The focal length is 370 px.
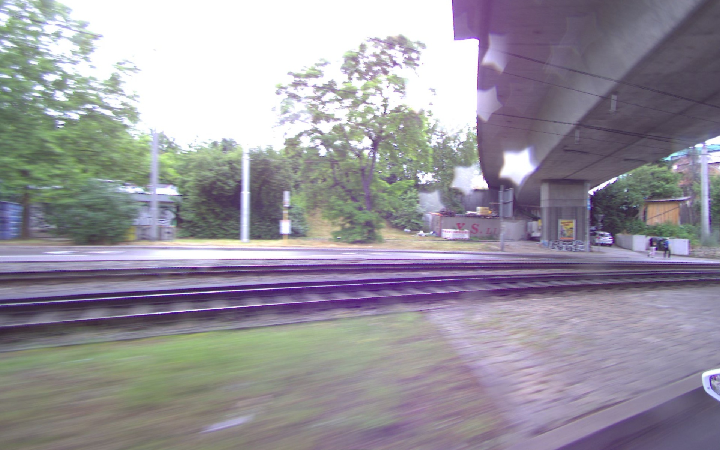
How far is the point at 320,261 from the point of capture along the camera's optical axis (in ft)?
43.2

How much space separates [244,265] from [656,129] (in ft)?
66.5

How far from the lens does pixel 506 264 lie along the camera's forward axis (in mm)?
14250

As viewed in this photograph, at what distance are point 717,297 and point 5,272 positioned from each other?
16.9 metres

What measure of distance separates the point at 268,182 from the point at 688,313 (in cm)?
3200

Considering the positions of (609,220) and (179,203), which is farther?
(609,220)

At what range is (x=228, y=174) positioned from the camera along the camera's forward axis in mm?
34372

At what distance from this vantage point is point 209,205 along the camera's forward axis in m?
34.7

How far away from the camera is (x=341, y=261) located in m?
13.5

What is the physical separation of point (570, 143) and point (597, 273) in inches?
477

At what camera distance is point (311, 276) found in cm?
1004

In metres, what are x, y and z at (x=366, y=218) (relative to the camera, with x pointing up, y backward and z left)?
(0.73, -31.03, -0.29)

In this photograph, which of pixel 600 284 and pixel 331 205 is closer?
pixel 600 284

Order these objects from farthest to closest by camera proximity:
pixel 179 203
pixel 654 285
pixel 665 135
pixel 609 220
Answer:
pixel 609 220
pixel 179 203
pixel 665 135
pixel 654 285

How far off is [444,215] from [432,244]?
1852 centimetres

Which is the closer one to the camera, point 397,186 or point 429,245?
point 429,245

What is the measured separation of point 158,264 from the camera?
11.2 meters

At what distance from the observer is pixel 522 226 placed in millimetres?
47750

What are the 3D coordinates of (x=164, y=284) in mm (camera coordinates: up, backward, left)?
(-1152, -7804, 4201)

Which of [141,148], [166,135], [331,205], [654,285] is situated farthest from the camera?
[166,135]

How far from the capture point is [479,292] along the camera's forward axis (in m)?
8.57

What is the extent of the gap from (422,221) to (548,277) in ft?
116

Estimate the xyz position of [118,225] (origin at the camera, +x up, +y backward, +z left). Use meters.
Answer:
(0.10, -19.72, 13.07)
